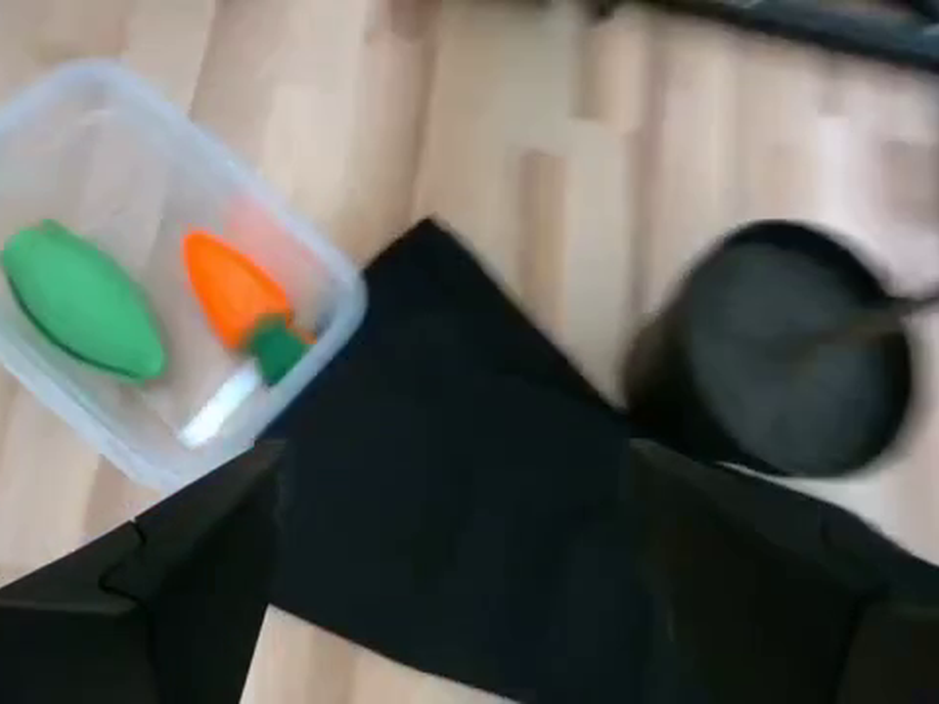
Lateral shift needed to align the end effector with the black cloth located at column 468, row 487? Use cm. Format: JSON Use signs: + is right.
Answer: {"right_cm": 2.1}
Which direction along the image's vertical axis must the gripper shift to point at the black cloth located at column 468, row 487? Format: JSON
Answer: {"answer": "down"}
If the hand keeps moving straight where it points, how far until the fingertips are level with the black cloth located at column 468, row 487? Use cm. Format: JSON
Answer: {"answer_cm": 18.7}
